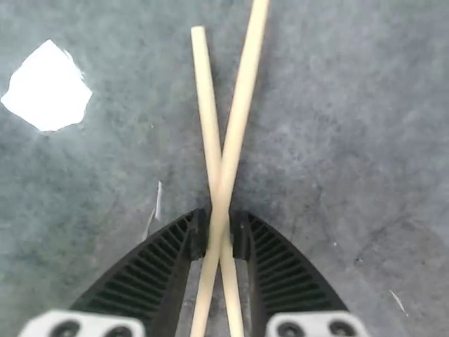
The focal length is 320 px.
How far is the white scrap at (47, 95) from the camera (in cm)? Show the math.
Physical size ~ 2.7 cm
Opposite edges: (28, 123), (73, 60)
Size in pixels = sqrt((73 - 28)**2 + (123 - 60)**2) = 77 px
Distance from the camera = focal length * physical size / size in pixels = 320 * 2.7 / 77 = 11.2 cm
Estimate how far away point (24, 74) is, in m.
0.104
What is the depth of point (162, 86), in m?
0.105
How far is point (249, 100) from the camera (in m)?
0.104
